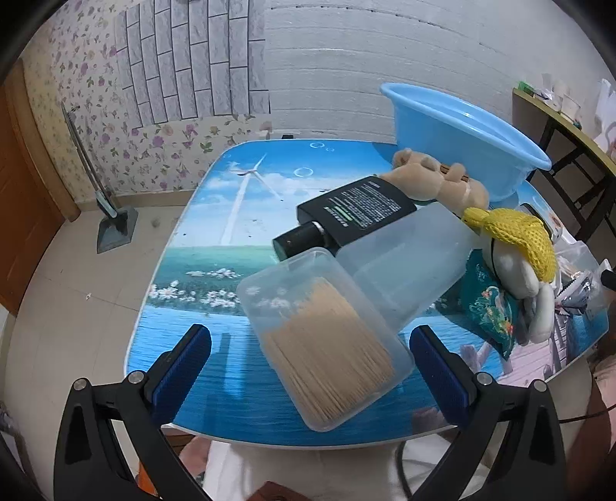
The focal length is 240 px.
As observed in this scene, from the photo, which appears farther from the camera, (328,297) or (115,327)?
(115,327)

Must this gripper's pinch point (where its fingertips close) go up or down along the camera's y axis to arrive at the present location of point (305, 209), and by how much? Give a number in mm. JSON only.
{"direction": "up", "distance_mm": 71}

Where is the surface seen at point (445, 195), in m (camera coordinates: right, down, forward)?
(0.130, -0.059, 0.194)

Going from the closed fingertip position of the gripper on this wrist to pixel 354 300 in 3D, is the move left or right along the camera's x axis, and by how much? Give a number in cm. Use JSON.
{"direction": "right", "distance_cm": 2.3}

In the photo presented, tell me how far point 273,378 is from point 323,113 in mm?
813

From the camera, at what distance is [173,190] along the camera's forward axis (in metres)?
1.017

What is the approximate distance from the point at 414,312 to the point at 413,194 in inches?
5.30

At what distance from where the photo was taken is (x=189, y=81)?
599 millimetres

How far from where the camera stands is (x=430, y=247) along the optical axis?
5.68 inches

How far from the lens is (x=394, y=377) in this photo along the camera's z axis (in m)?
0.094

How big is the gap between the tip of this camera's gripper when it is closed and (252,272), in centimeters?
6.2

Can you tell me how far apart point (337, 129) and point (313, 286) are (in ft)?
2.589

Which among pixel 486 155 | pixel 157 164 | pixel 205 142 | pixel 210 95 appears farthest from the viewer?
pixel 157 164

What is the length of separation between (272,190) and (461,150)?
0.201 meters

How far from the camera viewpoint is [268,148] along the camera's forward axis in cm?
30.4

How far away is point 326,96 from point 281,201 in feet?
2.134

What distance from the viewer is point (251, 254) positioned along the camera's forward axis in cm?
18.2

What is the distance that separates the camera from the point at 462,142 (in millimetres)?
173

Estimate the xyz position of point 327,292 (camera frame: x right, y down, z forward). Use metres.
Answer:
(0.009, 0.018, 0.120)

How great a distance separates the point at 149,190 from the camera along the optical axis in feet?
3.330

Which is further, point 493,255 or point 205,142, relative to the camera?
point 205,142

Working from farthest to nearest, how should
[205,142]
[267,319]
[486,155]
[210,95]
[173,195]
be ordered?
[173,195]
[205,142]
[210,95]
[486,155]
[267,319]

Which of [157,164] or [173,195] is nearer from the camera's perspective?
[157,164]

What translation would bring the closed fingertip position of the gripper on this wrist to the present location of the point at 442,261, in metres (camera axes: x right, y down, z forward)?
(0.088, -0.032, 0.007)

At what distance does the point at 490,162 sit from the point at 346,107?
0.653 metres

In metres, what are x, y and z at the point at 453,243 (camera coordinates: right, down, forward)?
(0.103, -0.010, 0.146)

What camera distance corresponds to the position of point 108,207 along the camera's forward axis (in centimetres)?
84.3
